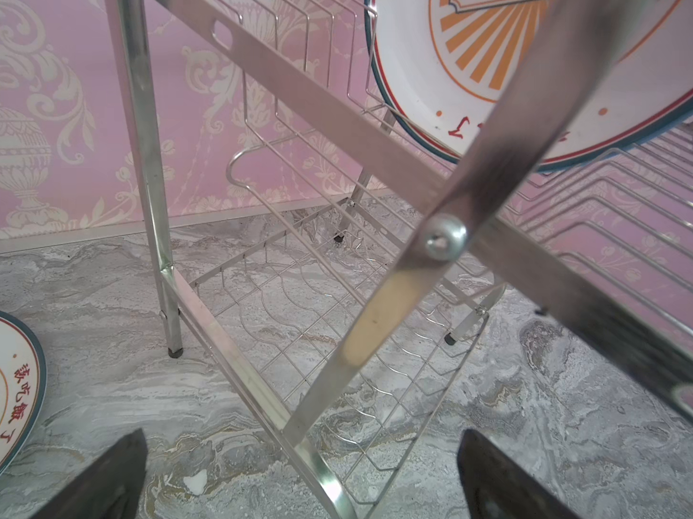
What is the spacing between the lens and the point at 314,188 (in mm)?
597

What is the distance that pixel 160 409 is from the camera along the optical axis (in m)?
0.305

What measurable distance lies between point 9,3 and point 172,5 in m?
0.280

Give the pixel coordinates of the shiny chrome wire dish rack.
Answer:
(142, 132)

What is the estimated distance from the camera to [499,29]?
0.223 metres

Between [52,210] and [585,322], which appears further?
[52,210]

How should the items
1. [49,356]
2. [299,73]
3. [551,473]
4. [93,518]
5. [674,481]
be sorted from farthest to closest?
[674,481]
[551,473]
[49,356]
[299,73]
[93,518]

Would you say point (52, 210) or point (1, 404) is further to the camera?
point (52, 210)

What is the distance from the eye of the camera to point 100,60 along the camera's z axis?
1.000ft

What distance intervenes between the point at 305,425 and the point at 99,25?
391 mm

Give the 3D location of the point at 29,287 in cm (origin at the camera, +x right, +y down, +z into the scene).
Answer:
(-37.1, 3.0, 32.6)

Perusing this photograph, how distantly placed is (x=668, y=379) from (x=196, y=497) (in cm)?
33.8

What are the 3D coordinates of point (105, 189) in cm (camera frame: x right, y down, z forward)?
(-33.0, -9.0, 39.7)

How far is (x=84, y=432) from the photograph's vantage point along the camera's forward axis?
0.883ft

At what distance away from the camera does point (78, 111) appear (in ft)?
1.057

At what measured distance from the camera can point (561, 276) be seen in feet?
0.260

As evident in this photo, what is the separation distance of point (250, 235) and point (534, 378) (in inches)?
18.69

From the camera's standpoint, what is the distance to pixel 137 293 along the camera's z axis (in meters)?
0.372
